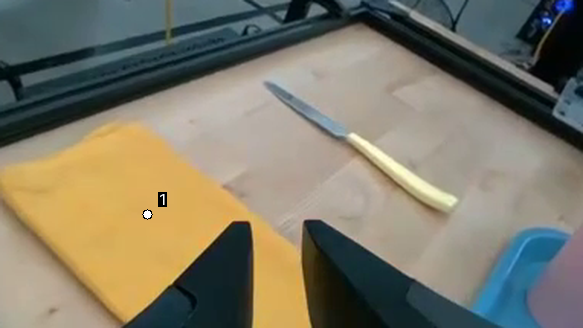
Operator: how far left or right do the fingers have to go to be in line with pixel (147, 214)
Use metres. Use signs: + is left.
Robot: 0.063
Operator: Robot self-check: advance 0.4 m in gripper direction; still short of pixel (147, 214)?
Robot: no
